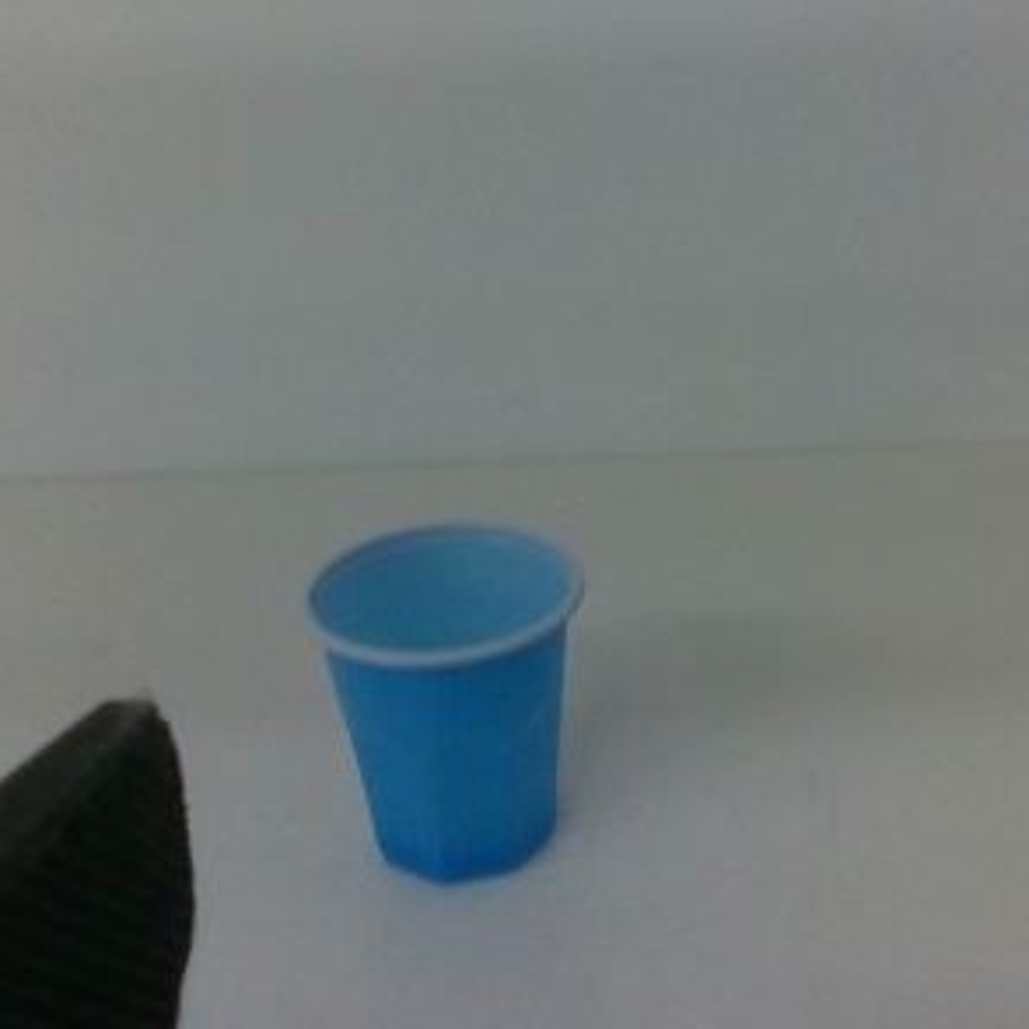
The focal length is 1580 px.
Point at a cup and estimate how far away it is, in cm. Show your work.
Position in the image: (439, 607)
Edges: (446, 526), (446, 880)
Apparent span = 880 - 526 = 354 px
Real span ~ 9.2 cm
Depth = focal length * real span / apparent span = 1580 * 9.2 / 354 = 41.1 cm
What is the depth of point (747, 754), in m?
0.459
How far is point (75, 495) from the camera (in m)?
0.656
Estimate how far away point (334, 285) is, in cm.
62.9
